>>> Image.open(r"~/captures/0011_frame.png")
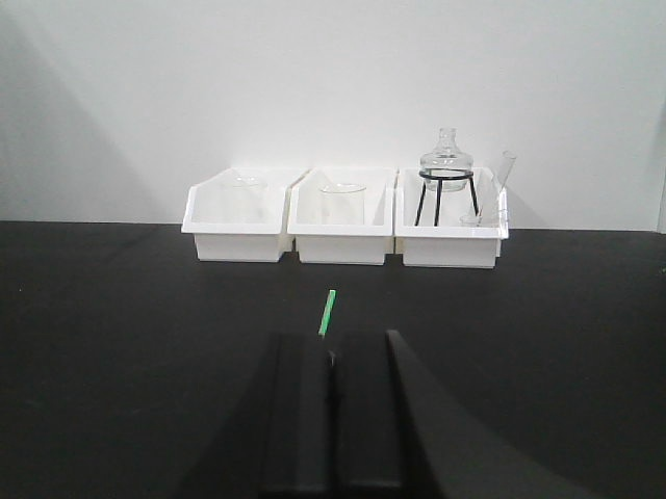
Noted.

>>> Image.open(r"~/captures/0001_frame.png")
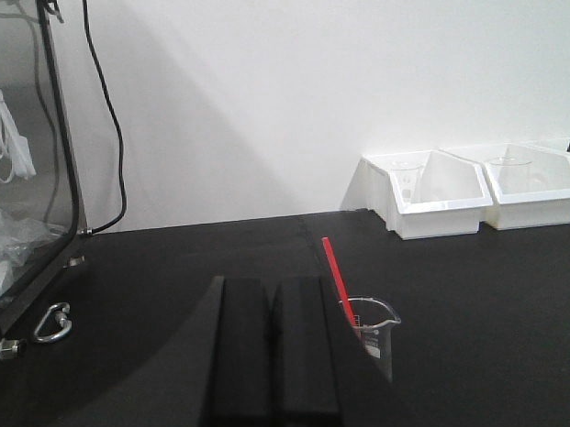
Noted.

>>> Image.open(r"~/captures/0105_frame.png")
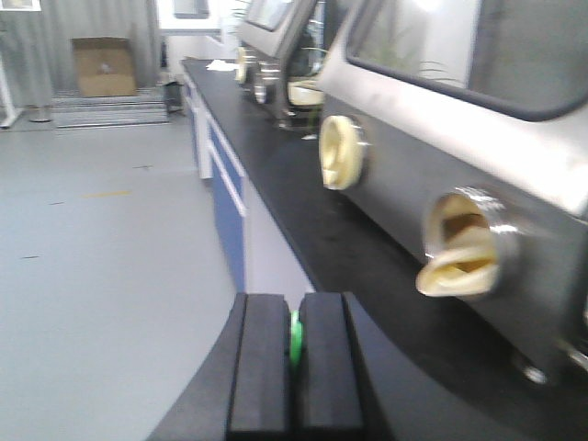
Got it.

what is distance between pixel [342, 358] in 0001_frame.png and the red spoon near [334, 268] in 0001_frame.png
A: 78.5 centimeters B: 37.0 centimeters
B: 37.0 centimeters
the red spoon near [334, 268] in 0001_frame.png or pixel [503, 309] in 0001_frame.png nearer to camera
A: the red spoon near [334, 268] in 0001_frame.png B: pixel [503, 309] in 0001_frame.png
A: the red spoon near [334, 268] in 0001_frame.png
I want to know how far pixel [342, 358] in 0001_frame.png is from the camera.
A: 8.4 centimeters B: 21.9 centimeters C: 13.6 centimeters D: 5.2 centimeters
A: 8.4 centimeters
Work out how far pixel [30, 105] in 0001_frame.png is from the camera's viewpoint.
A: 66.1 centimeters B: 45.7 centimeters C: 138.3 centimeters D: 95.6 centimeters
A: 66.1 centimeters
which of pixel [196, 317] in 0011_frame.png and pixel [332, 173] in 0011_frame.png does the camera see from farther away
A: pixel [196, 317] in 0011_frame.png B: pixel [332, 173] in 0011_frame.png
B: pixel [332, 173] in 0011_frame.png
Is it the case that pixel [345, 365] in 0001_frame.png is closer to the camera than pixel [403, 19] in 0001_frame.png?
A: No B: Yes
B: Yes
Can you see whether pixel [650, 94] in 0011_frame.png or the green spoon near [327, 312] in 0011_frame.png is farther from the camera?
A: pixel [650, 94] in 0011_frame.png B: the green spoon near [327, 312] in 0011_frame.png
A: pixel [650, 94] in 0011_frame.png
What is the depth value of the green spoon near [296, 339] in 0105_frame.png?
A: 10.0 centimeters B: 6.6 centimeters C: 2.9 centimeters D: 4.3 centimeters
A: 10.0 centimeters
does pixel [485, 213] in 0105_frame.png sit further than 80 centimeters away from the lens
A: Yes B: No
B: No
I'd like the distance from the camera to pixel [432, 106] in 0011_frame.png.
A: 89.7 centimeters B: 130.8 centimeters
A: 89.7 centimeters
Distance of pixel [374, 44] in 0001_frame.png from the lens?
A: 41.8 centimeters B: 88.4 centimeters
B: 88.4 centimeters
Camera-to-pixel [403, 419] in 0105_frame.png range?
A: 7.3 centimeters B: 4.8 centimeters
A: 7.3 centimeters
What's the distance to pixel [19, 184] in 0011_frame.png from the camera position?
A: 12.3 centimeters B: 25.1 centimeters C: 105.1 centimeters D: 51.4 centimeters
C: 105.1 centimeters
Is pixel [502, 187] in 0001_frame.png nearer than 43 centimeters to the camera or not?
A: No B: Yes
A: No
